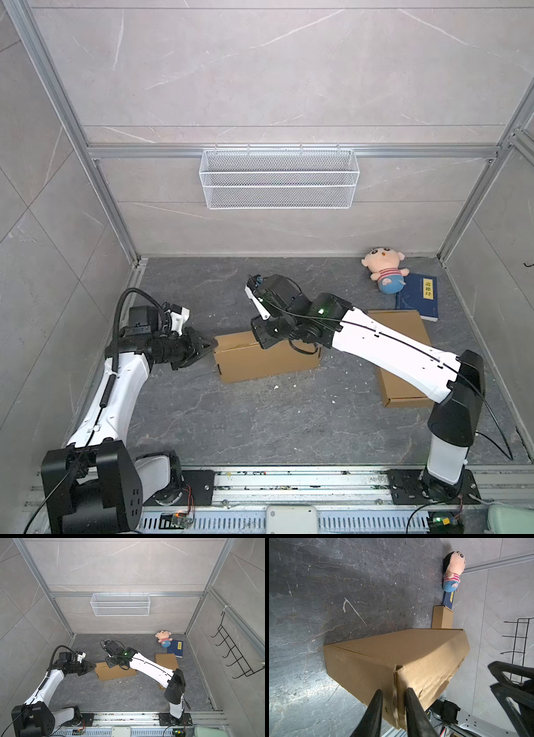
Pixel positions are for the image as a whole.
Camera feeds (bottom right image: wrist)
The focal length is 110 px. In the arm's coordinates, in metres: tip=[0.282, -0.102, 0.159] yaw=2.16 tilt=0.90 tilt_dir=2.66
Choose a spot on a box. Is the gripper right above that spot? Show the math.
Box: pixel (407, 655)
Where the gripper would land: (392, 696)
Offset right in the picture ~ 0.029 m
Offset up in the picture ~ 0.027 m
Picture right, in the arm's axes = (cos(yaw), sin(yaw)) = (cos(2.16), sin(2.16)) = (-0.556, 0.831)
Picture up, in the arm's axes = (-sin(yaw), cos(yaw)) = (-0.831, -0.556)
Move = offset right * picture right + offset up * picture up = 0.029 * (-0.556, 0.831) + 0.027 * (-0.831, -0.556) = (-0.039, 0.009) m
Goal = tip + move = (0.282, -0.102) + (-0.039, 0.009) = (0.243, -0.093) m
Length of the move = sqrt((-0.039)**2 + 0.009**2) = 0.040 m
Lined up (within 0.02 m)? 0.040 >= 0.02, so no
